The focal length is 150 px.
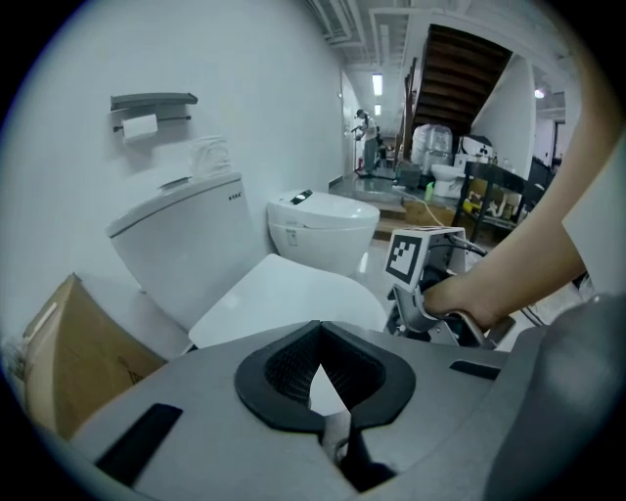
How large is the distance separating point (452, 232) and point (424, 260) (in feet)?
0.16

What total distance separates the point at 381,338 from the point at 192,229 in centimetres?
38.7

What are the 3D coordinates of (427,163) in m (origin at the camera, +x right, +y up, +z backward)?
(1.765, 1.372, -1.842)

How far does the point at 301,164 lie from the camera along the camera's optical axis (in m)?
1.19

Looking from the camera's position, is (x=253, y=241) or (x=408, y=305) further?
(x=253, y=241)

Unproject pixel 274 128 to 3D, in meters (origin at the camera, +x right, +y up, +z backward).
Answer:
(-0.276, 0.779, -0.777)

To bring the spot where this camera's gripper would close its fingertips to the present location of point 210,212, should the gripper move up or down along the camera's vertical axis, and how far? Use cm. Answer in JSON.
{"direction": "up", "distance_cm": 14.3}

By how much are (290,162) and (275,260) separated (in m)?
0.89

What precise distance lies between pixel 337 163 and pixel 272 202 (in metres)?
1.88

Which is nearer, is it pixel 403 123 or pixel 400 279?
pixel 400 279

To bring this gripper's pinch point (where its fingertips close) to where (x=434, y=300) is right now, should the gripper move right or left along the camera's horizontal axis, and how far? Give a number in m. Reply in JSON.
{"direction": "right", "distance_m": 0.104}

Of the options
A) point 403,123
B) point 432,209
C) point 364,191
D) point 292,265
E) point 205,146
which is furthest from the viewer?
point 403,123

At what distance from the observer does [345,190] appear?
2.01 meters

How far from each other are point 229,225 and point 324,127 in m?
1.83

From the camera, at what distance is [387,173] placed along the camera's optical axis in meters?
2.97

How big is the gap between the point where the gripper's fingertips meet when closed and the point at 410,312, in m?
0.09

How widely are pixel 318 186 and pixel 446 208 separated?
1539 mm

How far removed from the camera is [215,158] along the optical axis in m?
0.29

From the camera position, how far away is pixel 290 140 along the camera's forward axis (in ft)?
3.14

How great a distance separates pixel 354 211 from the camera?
768mm

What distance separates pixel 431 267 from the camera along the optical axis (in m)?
0.13

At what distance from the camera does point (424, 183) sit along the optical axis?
198.6cm

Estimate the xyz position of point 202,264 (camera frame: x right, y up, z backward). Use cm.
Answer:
(-27.8, -3.7, -30.8)

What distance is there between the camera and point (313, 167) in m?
1.41

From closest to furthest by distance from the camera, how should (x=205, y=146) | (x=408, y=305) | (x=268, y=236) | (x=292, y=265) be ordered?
(x=408, y=305)
(x=205, y=146)
(x=292, y=265)
(x=268, y=236)

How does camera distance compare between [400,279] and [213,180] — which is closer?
[400,279]

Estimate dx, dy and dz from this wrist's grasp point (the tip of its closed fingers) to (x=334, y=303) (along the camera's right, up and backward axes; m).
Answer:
(0.034, -0.083, -0.249)
